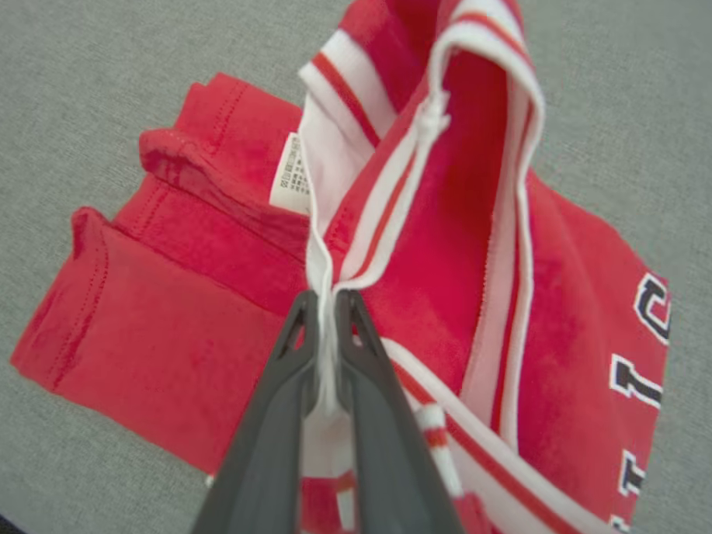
- Can you tell how far point [48, 160] is from the camera? Give it in centimeters. Roughly is fine. Answer in JSON.
- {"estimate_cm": 18}
- i need the depth for point [75, 26]
Give it in centimeters. Roughly is fine. Answer in JSON.
- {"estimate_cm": 20}
- Give the depth of point [69, 358] relative to the camera. Give it in centimeters. Roughly is fine. Answer in JSON.
- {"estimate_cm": 15}
- Give the depth of point [83, 208] relative to the camera. Give it in centimeters. Roughly is fine. Answer in JSON.
- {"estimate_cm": 16}
- Distance of point [224, 302] from the lens? Give it in centimeters. Roughly is fine. Answer in JSON.
- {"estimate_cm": 17}
- What's the distance from my viewpoint to point [13, 161]? Give it in centimeters. Roughly is fine. Answer in JSON.
- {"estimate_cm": 18}
- i need the depth for point [224, 310]
Give it in centimeters. Roughly is fine. Answer in JSON.
- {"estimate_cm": 16}
